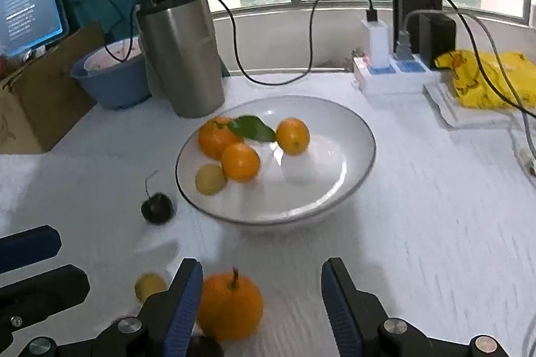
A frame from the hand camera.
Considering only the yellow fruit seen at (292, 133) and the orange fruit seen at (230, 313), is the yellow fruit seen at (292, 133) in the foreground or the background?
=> The background
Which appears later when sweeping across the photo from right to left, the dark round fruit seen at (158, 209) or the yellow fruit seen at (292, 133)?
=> The dark round fruit
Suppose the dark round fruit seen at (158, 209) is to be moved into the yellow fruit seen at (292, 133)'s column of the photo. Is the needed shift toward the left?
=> No
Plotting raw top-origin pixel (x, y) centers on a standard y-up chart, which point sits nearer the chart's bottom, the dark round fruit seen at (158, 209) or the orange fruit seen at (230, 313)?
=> The dark round fruit
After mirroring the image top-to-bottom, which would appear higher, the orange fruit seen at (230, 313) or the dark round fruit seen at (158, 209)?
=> The orange fruit
